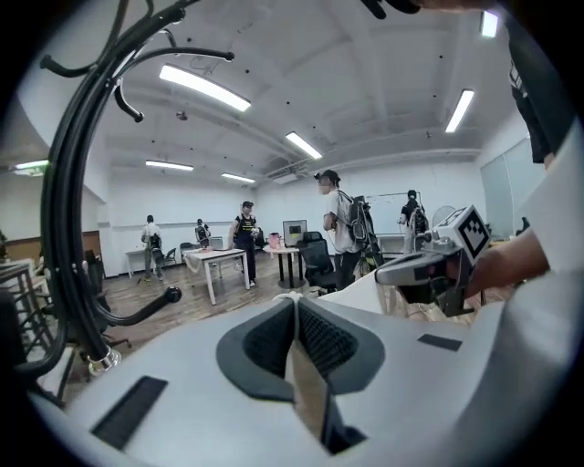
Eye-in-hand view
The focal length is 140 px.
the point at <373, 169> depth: 3422 mm
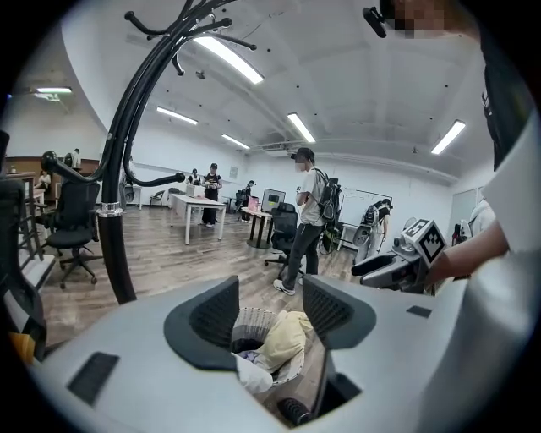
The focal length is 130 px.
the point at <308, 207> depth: 1310 mm
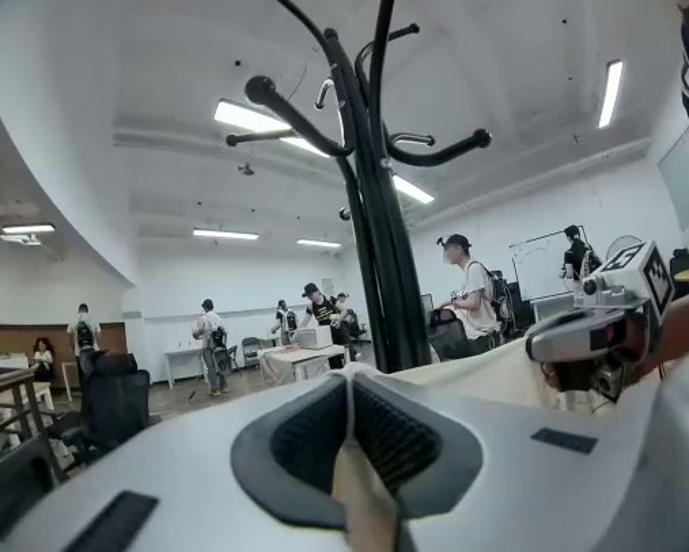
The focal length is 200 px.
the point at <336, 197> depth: 4025 mm
